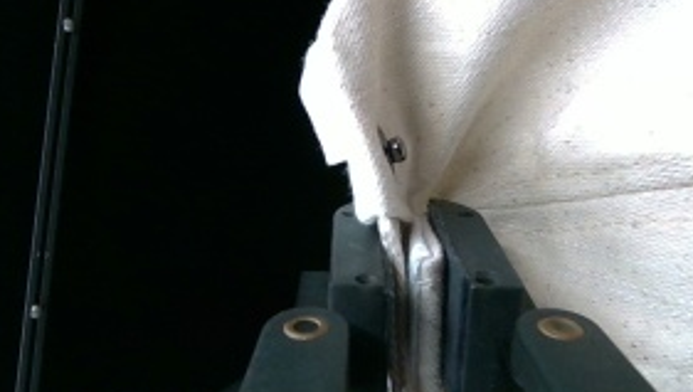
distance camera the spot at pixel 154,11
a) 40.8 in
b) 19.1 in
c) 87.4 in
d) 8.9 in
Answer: a)
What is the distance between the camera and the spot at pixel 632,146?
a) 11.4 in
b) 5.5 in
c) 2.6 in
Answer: b)
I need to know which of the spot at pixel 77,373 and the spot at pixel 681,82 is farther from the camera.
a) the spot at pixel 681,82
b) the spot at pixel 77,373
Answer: b)
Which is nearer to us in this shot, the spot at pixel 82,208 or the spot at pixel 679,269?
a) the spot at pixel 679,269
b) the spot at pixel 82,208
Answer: a)
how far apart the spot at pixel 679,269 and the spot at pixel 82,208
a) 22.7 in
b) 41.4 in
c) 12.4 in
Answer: b)
